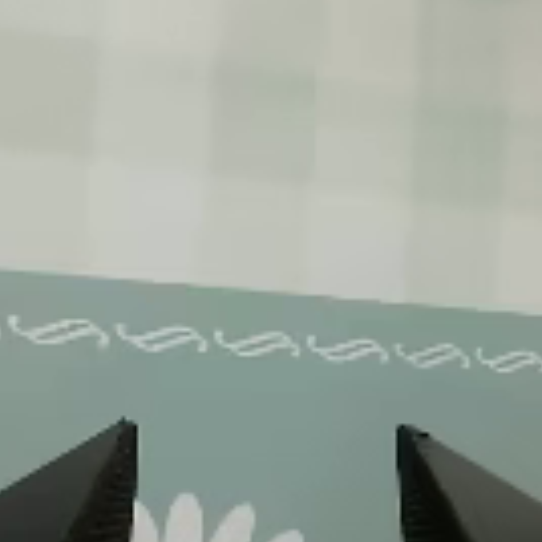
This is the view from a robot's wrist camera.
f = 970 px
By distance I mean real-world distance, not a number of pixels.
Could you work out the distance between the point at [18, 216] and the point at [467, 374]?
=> My estimate is 17.4 centimetres.
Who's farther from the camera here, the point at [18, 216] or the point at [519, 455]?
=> The point at [519, 455], I'd say.
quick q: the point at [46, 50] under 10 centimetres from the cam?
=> No
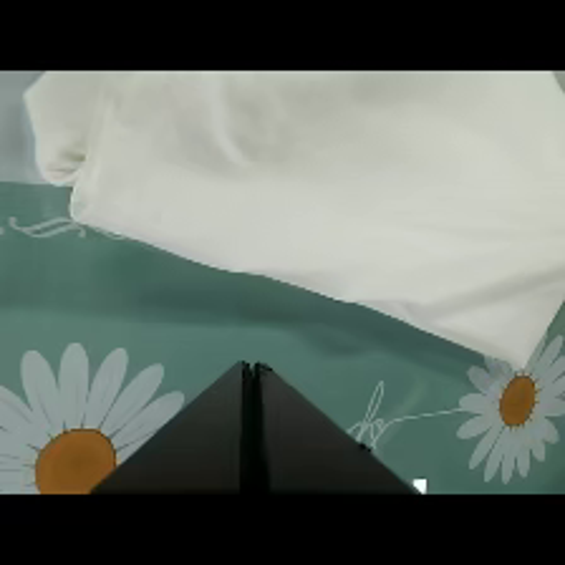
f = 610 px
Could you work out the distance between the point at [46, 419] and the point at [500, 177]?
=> My estimate is 31.2 centimetres.
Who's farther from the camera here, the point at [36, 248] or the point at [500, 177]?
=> The point at [500, 177], I'd say.
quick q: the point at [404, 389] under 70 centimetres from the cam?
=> Yes
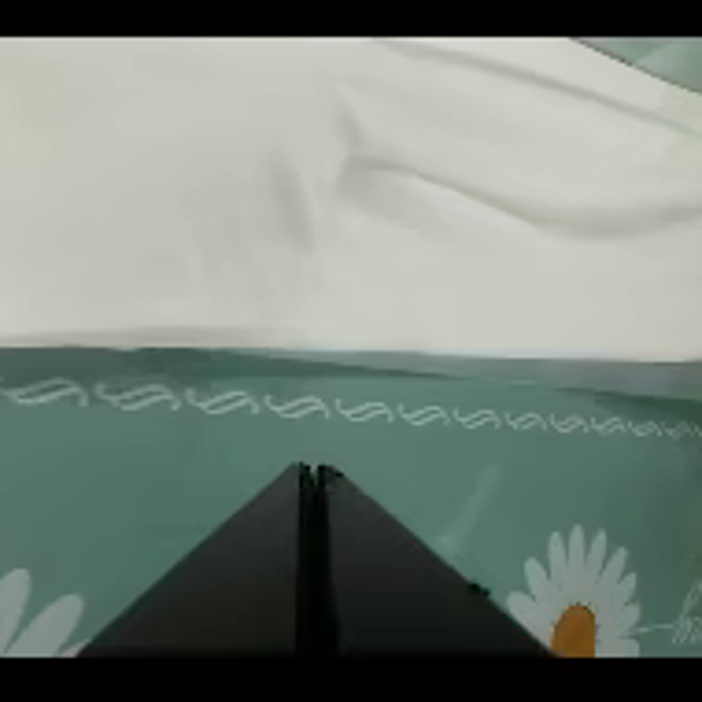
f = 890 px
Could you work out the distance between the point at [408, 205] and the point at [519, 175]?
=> My estimate is 7.8 centimetres.
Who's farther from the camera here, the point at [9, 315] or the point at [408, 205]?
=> The point at [408, 205], I'd say.
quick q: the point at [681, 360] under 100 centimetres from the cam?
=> Yes
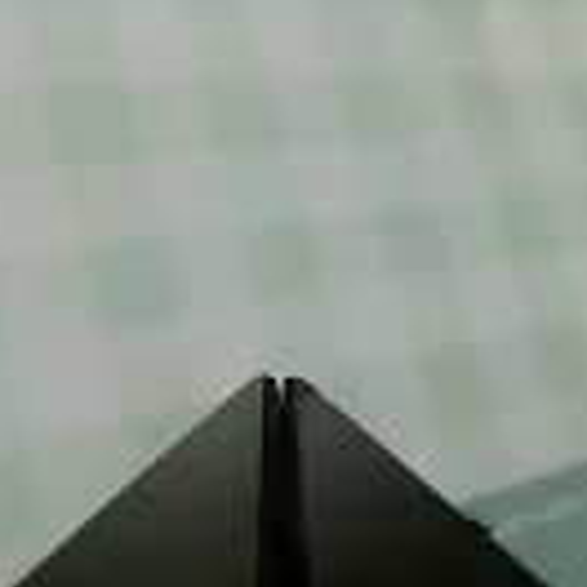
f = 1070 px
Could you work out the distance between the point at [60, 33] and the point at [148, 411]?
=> My estimate is 17.0 centimetres.
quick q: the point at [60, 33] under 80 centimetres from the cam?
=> Yes
